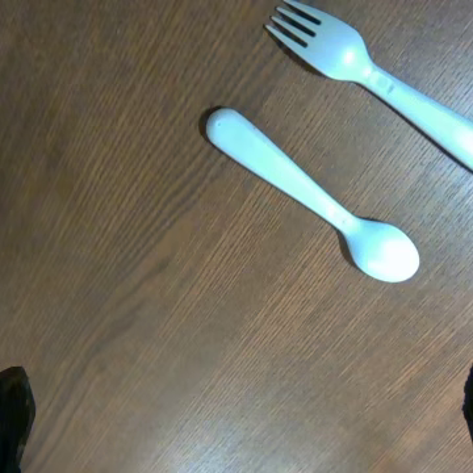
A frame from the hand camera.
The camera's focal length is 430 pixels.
tool tip to the white utensil near (382, 250)	0.19 m
the fork near (327, 44) distance (gripper tips)	0.19 m
